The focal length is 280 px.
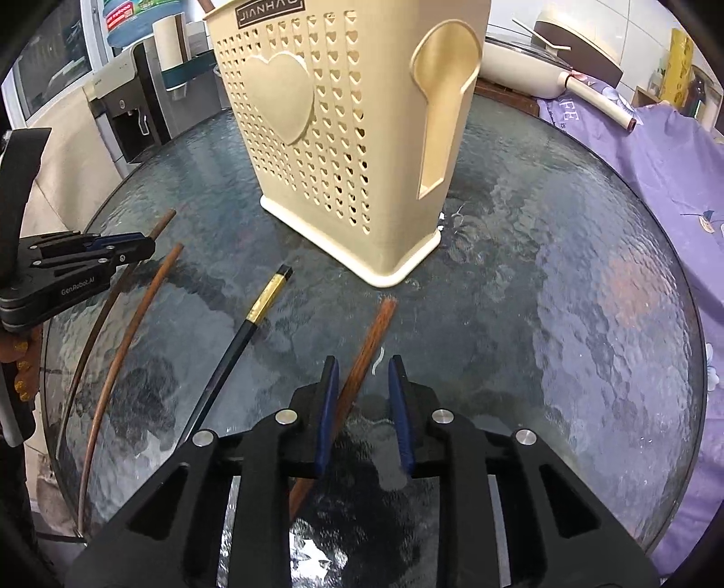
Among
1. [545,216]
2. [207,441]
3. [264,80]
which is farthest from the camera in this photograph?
[545,216]

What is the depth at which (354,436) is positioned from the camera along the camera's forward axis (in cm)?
11.6

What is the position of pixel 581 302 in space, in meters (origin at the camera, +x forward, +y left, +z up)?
(0.150, -0.153, -0.007)

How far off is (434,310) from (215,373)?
4.95 inches

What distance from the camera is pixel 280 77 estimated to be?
87mm

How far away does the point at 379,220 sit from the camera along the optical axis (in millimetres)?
120

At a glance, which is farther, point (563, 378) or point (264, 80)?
point (563, 378)

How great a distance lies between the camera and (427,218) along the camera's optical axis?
0.468 feet

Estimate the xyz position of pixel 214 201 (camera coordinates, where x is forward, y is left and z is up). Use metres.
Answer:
(0.218, 0.134, 0.082)

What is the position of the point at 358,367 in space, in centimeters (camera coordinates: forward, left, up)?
(13.4, 0.2, -3.7)

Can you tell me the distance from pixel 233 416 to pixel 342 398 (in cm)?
5.7

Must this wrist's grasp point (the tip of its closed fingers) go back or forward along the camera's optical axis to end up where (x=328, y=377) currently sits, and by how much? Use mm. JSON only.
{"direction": "back", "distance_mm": 29}

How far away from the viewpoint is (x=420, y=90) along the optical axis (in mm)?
71

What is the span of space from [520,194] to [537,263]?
0.084 meters

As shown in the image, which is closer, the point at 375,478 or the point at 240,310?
the point at 375,478

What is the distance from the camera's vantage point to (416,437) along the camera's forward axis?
0.072 m

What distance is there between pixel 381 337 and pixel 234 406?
3.37 inches

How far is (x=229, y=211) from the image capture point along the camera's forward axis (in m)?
0.208

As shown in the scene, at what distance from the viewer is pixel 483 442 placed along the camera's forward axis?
64 millimetres

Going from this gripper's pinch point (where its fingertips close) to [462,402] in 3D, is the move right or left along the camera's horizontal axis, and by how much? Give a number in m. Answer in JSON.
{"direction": "right", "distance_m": 0.048}

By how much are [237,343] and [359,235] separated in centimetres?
8.6

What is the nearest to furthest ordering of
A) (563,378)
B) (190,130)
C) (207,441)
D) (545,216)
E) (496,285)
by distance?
(207,441), (563,378), (496,285), (545,216), (190,130)

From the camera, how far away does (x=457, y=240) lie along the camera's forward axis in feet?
0.593

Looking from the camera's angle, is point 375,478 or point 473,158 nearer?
point 375,478

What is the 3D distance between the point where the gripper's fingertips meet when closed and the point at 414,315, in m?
0.042

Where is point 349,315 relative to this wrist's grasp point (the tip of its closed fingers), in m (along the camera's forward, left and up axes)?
(0.022, 0.008, 0.024)

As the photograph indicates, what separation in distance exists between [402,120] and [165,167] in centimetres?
36.4
